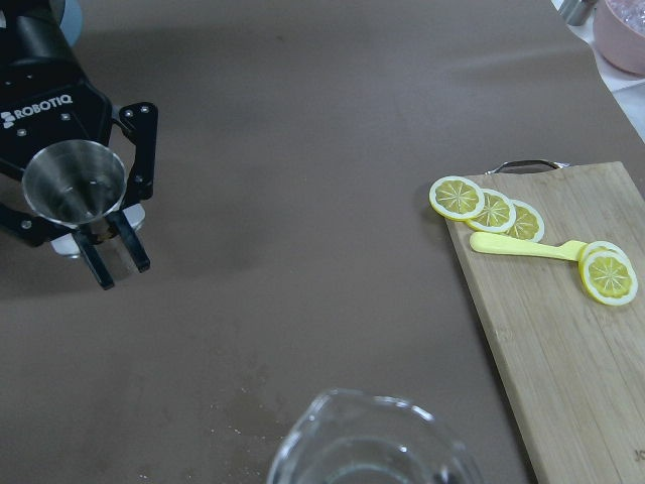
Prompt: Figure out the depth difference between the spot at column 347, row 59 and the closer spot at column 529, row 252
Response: 0.154 m

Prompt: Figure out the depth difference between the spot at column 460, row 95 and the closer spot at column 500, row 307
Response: 0.167 m

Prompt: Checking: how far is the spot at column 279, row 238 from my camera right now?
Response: 0.483 m

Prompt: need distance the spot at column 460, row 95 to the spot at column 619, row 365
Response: 0.372 m

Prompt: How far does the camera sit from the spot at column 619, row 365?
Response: 0.433 m

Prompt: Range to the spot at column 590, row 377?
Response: 0.425 m

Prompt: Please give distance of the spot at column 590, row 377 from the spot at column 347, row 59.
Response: 0.472 m

